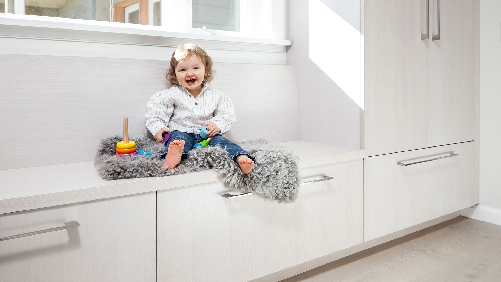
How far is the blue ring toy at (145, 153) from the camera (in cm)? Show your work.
Opposite edges: (137, 151), (152, 154)
Real size ≈ 5.1 cm
Size in pixels = √((152 − 137)² + (154 − 151)²) = 15 px
Focal length ≈ 350 px
Depth = focal length × real size / size in pixels = 350 × 5.1 / 15 = 119.0 cm
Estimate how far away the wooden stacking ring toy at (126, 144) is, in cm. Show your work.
Opposite edges: (123, 117), (127, 156)
Real size ≈ 13.1 cm
Size in pixels = √((127 − 123)² + (156 − 117)²) = 39 px
Depth = focal length × real size / size in pixels = 350 × 13.1 / 39 = 117.6 cm
